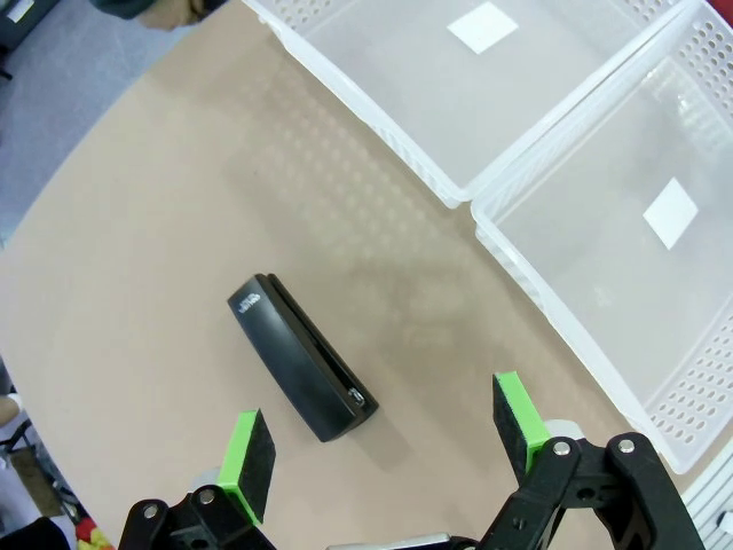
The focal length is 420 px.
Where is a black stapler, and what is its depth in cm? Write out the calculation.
Location: (302, 372)
Endpoints: (240, 287), (354, 428)
Size in the image = √((354 − 240)² + (428 − 287)²) = 181 px
True size ≈ 11.2 cm
Distance = focal length × true size ÷ size in the image = 420 × 11.2 ÷ 181 = 26.0 cm
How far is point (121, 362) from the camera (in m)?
0.30
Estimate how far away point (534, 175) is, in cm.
25.9
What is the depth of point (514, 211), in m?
0.27
